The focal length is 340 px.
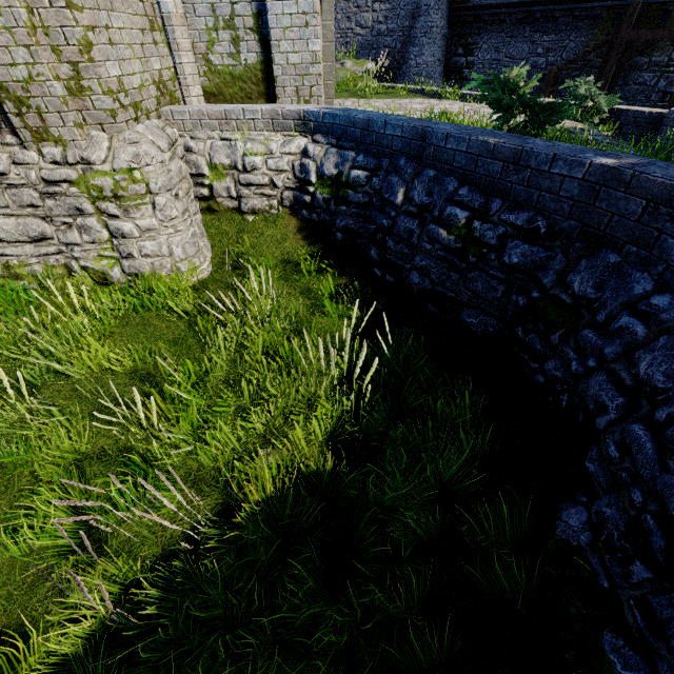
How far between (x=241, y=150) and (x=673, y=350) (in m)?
6.75

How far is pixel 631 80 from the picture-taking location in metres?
18.3

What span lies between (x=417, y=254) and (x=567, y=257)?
1.89 metres

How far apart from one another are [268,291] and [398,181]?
2882 millimetres

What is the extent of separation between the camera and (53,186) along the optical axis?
18.2 feet

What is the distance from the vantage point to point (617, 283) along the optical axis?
308 cm

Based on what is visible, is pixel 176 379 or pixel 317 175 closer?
pixel 176 379

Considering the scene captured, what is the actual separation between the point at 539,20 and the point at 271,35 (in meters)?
21.8

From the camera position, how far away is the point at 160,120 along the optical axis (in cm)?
643

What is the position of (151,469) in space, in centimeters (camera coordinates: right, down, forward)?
(-200, 142, 362)

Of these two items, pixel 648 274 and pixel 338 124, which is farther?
pixel 338 124

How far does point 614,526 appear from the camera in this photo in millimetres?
2369

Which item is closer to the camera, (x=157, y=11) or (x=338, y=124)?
(x=338, y=124)

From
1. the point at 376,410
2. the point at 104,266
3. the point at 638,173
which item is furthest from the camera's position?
the point at 104,266

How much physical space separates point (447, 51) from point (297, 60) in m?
22.7

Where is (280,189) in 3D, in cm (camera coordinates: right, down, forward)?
(-107, -282, 643)

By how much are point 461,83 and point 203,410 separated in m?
28.5

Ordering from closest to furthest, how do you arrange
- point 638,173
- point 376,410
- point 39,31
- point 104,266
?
point 638,173 → point 376,410 → point 39,31 → point 104,266

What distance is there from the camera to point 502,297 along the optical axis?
417cm

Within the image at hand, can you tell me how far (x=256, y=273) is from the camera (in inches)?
244

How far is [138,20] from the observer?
5.77 m

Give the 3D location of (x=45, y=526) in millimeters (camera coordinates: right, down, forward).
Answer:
(-2641, 1715, 3057)

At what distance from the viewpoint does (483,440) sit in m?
3.80
